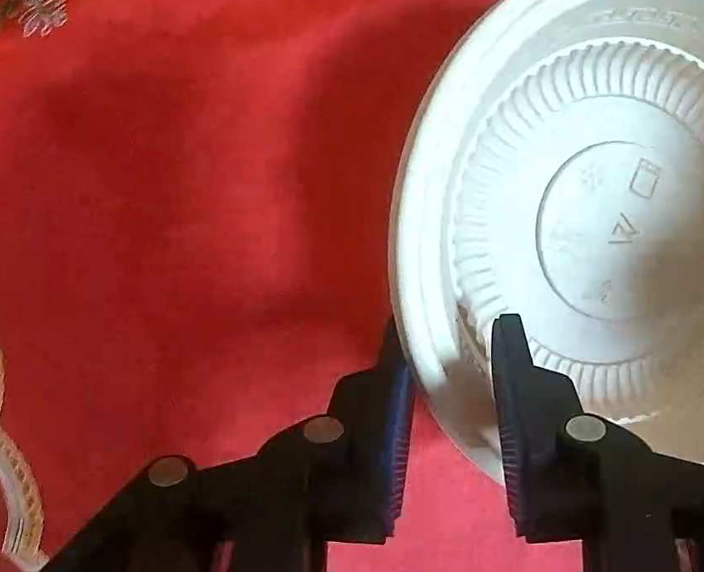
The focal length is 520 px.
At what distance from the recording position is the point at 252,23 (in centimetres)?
16.8

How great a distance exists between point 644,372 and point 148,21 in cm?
21.2

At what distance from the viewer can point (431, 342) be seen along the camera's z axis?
0.345 feet

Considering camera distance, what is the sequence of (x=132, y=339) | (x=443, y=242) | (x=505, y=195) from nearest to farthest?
(x=443, y=242) → (x=505, y=195) → (x=132, y=339)

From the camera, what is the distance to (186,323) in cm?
15.6

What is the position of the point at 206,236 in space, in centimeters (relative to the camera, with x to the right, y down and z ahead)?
(-4.7, -1.4, 15.9)

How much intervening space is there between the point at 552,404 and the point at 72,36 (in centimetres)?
20.1

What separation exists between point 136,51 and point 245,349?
112 mm

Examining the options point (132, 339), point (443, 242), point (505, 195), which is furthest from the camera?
point (132, 339)

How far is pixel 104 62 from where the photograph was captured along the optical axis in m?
0.16

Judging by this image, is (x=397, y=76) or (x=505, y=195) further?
(x=397, y=76)

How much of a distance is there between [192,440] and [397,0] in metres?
0.17

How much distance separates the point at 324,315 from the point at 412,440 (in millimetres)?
47

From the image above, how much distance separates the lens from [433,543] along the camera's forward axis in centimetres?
15.3

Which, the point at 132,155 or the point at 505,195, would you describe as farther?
the point at 132,155

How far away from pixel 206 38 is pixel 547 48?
0.12 m

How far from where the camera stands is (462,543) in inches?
6.03

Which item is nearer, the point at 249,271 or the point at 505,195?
the point at 505,195

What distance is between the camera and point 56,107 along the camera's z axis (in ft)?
0.52

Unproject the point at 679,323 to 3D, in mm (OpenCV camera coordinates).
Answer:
(103, 16, 142)

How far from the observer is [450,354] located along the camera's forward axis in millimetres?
106

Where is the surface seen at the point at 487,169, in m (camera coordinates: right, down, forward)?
(0.035, -0.030, 0.129)

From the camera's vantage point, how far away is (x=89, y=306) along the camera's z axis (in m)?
0.15
